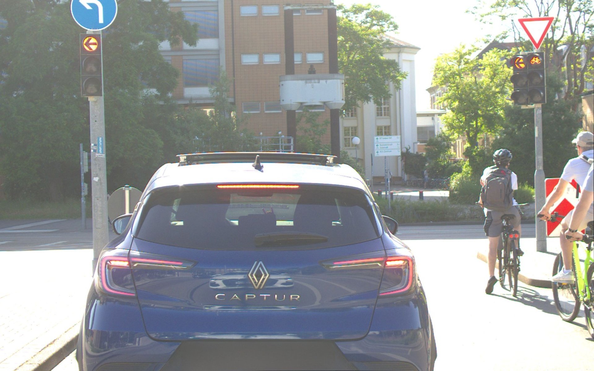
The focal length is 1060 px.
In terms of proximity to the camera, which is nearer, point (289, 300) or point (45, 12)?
point (289, 300)

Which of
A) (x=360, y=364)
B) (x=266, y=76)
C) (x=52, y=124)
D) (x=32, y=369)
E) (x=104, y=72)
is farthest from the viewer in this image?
(x=266, y=76)

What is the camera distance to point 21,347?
27.7 feet

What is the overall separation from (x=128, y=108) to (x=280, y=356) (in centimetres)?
4843

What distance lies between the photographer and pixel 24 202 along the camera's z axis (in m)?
55.7

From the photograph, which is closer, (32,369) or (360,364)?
(360,364)

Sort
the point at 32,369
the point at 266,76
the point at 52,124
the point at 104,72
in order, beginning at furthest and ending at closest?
the point at 266,76 > the point at 104,72 > the point at 52,124 > the point at 32,369

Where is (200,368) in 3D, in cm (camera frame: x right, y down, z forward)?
(-43, 86, 488)

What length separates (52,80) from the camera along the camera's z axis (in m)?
53.3

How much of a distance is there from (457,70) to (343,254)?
247 feet

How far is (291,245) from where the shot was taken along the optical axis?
4.91 meters

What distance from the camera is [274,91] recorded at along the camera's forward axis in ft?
261

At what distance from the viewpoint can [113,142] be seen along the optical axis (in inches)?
2097

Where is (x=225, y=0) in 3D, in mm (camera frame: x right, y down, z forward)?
(-5227, -13563, 79709)

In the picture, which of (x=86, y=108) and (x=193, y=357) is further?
(x=86, y=108)

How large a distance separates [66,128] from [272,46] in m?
31.0

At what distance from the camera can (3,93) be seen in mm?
50518

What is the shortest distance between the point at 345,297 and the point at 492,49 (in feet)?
217

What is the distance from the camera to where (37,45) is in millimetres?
50252

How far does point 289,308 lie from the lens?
4.84m

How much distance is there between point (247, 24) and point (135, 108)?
28306 mm

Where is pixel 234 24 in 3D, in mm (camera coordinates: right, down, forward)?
(-4544, -11679, 79409)

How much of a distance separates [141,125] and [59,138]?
5.83m
